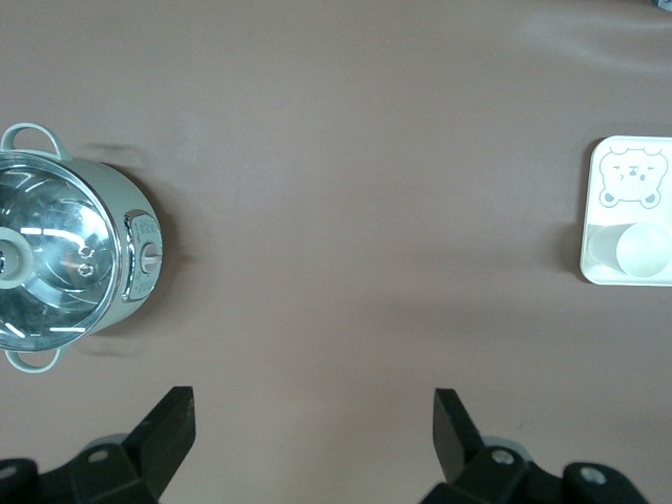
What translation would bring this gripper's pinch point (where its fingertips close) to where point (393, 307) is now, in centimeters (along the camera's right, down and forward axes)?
(9.4, 1.6, 46.6)

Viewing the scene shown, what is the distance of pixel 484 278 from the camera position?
2.053 feet

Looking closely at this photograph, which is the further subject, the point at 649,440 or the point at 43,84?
the point at 649,440

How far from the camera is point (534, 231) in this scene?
2.025ft

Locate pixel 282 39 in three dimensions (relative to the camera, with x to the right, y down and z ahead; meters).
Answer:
(-0.081, -0.312, 0.581)

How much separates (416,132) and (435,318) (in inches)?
11.14

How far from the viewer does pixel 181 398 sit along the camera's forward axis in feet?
0.46

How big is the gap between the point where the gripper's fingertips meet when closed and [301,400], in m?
0.52

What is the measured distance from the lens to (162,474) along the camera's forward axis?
128 mm

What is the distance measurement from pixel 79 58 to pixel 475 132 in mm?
585

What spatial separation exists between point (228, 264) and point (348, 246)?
184 millimetres

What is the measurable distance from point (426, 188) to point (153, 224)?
395mm

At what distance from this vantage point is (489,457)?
10.5 centimetres

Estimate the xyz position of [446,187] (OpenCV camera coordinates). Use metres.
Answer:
(0.160, -0.103, 0.608)

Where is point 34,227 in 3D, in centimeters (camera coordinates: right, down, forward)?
(-40.7, -3.9, 53.8)

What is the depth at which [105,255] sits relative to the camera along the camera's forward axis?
54.7cm

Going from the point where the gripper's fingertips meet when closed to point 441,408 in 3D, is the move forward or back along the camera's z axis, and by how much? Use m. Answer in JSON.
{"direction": "back", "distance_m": 0.023}

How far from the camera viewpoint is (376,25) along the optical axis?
0.58 meters

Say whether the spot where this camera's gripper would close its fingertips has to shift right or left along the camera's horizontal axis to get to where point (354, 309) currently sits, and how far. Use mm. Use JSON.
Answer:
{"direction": "right", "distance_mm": 33}

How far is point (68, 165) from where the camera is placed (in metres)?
0.49

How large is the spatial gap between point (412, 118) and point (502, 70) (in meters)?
0.15

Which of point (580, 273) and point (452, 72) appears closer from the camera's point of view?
point (452, 72)

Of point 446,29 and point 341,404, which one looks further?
point 341,404

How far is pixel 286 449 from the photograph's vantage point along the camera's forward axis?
0.66 meters

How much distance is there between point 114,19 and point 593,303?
830mm
